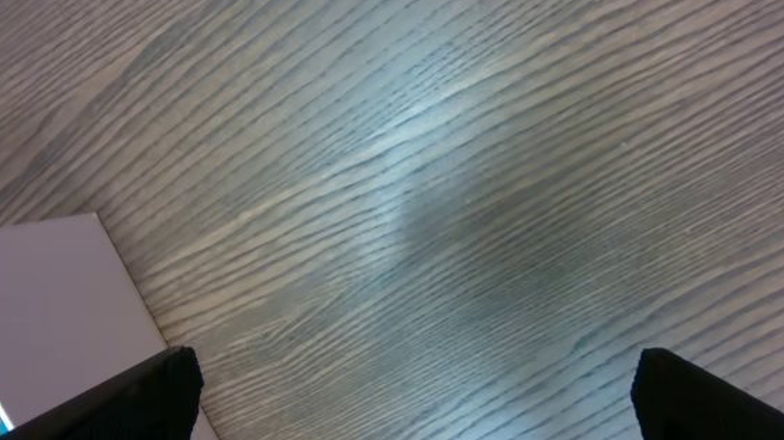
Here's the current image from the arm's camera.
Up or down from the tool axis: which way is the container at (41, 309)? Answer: Down.
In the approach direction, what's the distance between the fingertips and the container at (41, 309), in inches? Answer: 4.6 in.
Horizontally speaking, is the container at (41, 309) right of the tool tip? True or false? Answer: False.
